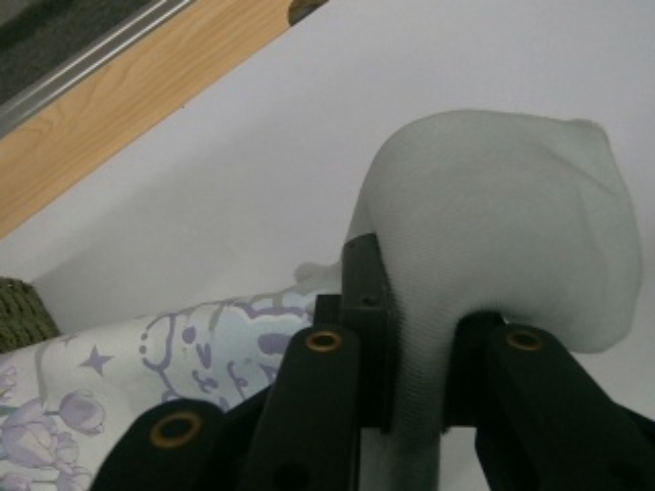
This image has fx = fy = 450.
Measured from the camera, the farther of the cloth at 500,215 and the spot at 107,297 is the spot at 107,297.
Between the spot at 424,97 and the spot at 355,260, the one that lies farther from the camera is the spot at 424,97.
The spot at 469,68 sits 35.3cm from the camera.
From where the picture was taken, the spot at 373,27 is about 37.0cm away.
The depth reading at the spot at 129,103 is 40.5cm.
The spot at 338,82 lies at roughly 36.4cm from the camera.
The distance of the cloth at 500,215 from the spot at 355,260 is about 3.2cm.
